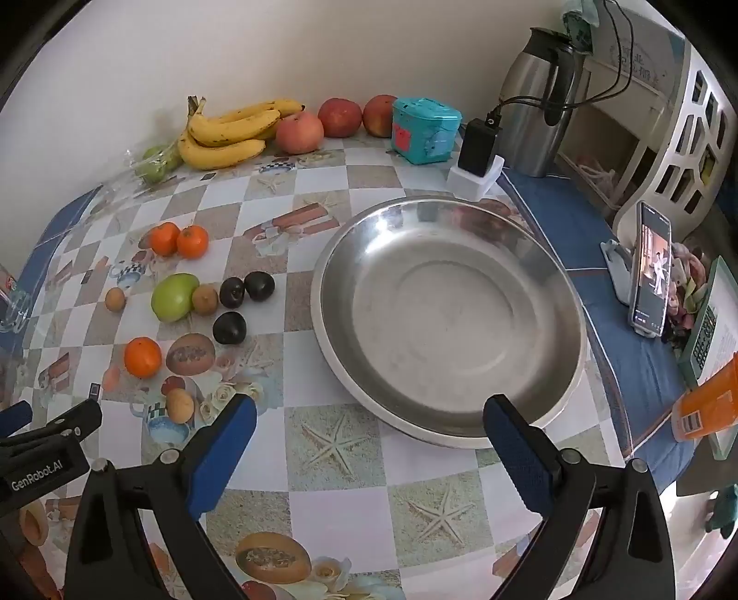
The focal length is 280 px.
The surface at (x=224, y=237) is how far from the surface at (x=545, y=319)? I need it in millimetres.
343 mm
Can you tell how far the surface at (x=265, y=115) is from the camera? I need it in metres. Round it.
0.33 m
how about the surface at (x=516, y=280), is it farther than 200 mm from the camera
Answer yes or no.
yes
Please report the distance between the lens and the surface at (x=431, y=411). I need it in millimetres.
190 mm
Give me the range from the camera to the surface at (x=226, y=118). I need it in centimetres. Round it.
34 cm
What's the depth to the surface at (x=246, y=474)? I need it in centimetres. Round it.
16 cm
